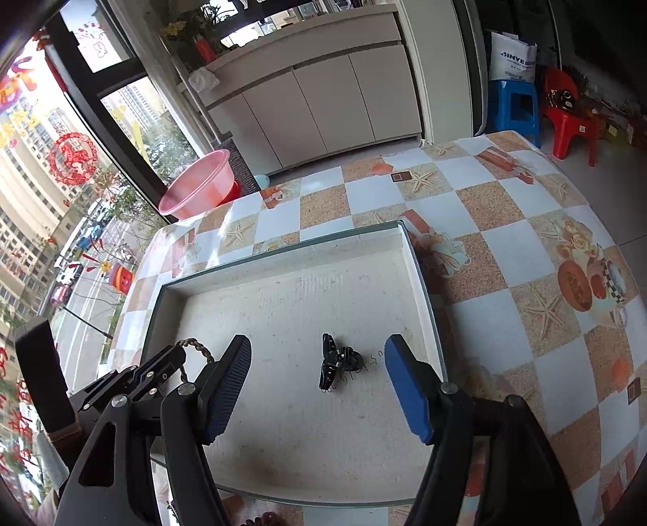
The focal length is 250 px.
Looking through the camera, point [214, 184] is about 84 centimeters away.
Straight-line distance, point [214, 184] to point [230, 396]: 92 centimeters.
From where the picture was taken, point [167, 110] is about 100 centimeters away.
